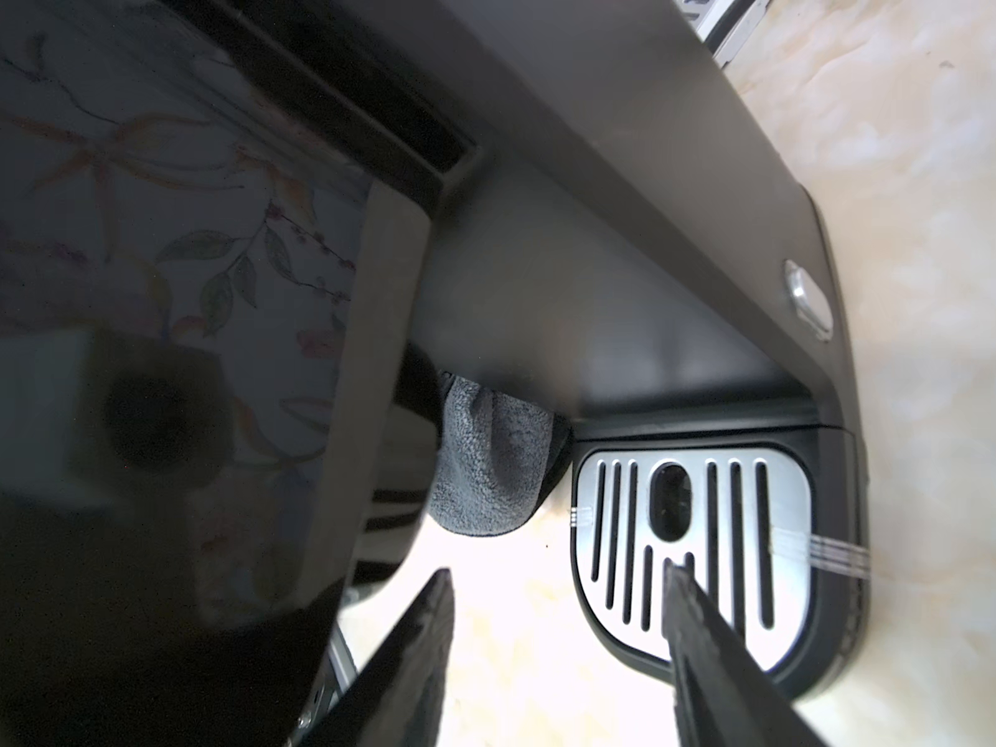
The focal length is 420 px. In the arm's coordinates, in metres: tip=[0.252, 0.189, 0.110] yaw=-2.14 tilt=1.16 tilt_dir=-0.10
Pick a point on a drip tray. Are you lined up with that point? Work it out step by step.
Drip tray: at (686, 507)
Going straight down, the gripper lands at: (731, 600)
Error right in the picture: about -0.015 m
Error up in the picture: about 0.032 m
Picture right, in the arm's axes = (cos(yaw), sin(yaw)) = (cos(-2.14), sin(-2.14)) = (-0.539, -0.842)
Picture up, in the arm's axes = (-sin(yaw), cos(yaw)) = (0.842, -0.539)
Move = error right * picture right + error up * picture up = -0.015 * (-0.539, -0.842) + 0.032 * (0.842, -0.539) = (0.035, -0.005) m
Target = tip + move = (0.252, 0.189) + (0.035, -0.005) = (0.287, 0.184) m
Distance to move = sqrt(0.035^2 + (-0.005)^2) = 0.035 m
Lined up (within 0.02 m)? 0.035 >= 0.02, so no
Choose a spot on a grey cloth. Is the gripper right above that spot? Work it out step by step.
Grey cloth: at (492, 465)
Going straight down, the gripper lands at: (731, 600)
Error right in the picture: about -0.086 m
Error up in the picture: about 0.052 m
Picture right, in the arm's axes = (cos(yaw), sin(yaw)) = (cos(-2.14), sin(-2.14)) = (-0.539, -0.842)
Picture up, in the arm's axes = (-sin(yaw), cos(yaw)) = (0.842, -0.539)
Move = error right * picture right + error up * picture up = -0.086 * (-0.539, -0.842) + 0.052 * (0.842, -0.539) = (0.090, 0.044) m
Target = tip + move = (0.252, 0.189) + (0.090, 0.044) = (0.342, 0.233) m
Distance to move = sqrt(0.090^2 + 0.044^2) = 0.100 m
Lined up (within 0.02 m)? 0.100 >= 0.02, so no
